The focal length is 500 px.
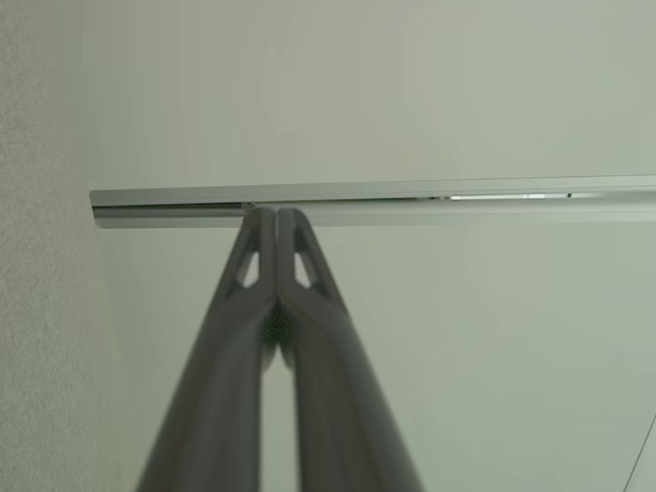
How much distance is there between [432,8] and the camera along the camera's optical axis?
61.1 cm

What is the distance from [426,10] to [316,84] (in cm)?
16.9

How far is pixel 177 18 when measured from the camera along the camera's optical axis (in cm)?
59.6

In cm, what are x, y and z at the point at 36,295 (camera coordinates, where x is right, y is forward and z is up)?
(-17.1, 28.2, -2.9)

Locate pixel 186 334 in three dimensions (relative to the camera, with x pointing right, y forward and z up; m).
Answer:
(-0.238, 0.839, -0.149)

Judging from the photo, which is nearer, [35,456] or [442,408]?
[35,456]

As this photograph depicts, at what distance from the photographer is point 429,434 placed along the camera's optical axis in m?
0.96

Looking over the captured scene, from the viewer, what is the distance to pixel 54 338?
1.000 feet

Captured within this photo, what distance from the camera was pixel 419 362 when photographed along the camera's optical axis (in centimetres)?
88.4

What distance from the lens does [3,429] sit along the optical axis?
249mm

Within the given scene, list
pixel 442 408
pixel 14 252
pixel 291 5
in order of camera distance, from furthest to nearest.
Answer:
pixel 442 408 → pixel 291 5 → pixel 14 252

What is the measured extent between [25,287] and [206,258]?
517 mm

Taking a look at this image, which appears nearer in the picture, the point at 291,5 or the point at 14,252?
the point at 14,252

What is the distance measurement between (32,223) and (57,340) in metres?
0.08

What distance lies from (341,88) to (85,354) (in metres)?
0.46

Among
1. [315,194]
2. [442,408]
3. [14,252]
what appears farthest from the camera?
[442,408]

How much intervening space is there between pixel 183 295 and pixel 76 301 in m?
0.48

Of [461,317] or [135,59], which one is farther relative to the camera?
[461,317]

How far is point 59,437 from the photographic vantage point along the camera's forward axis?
0.31 meters

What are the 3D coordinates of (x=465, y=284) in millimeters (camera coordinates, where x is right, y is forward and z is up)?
(217, 819, -60)

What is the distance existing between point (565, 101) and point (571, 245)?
222mm

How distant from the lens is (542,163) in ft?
2.38

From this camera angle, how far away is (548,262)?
0.80 metres
